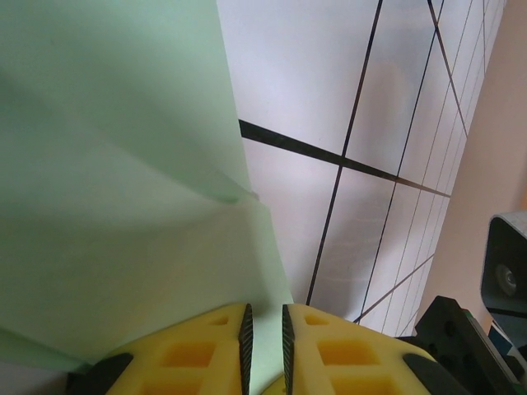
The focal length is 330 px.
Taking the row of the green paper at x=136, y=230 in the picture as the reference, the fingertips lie below it.
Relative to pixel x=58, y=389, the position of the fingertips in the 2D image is higher.
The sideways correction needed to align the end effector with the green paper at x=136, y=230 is 2.6cm left.
